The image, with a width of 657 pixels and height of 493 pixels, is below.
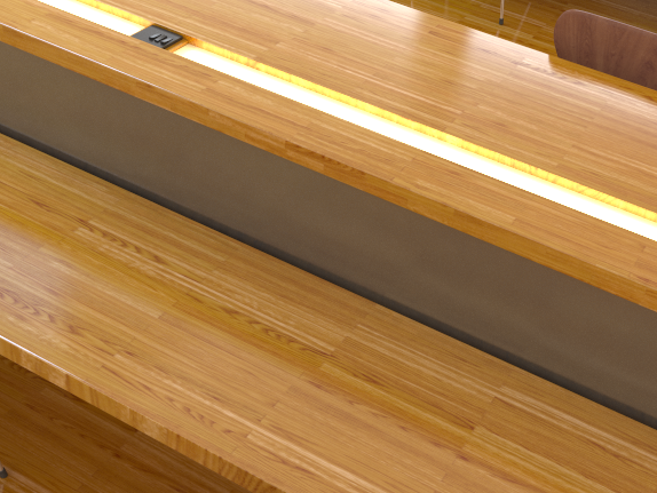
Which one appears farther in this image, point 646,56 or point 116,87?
point 646,56

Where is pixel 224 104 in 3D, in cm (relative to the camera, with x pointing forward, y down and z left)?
(218, -30, 22)

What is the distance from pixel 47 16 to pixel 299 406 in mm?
1148

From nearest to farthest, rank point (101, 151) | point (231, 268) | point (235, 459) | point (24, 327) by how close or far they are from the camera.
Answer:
1. point (235, 459)
2. point (24, 327)
3. point (231, 268)
4. point (101, 151)

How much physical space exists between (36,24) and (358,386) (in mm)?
1148

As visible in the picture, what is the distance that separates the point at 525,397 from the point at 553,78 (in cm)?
83

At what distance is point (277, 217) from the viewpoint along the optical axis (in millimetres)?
2236

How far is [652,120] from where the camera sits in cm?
229

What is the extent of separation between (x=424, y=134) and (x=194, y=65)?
1.80ft

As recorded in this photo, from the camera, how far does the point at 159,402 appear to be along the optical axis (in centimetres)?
192

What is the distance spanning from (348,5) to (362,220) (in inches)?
30.6

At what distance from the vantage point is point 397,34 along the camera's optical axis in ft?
8.26

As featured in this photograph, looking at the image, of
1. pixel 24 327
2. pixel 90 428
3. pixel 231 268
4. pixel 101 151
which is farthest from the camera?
pixel 90 428

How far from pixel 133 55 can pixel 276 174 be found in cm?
45

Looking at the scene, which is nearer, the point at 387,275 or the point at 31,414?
the point at 387,275

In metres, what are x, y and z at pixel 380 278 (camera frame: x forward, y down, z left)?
(2.17, 0.07, -0.11)

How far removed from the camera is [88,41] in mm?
2342

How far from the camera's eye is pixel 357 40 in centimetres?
247

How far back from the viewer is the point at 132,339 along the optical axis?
2046mm

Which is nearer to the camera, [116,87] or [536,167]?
[536,167]

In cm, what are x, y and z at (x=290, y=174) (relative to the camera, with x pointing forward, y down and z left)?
(215, -15, 8)

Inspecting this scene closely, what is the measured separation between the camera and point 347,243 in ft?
7.10

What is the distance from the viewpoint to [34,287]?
2.14 metres
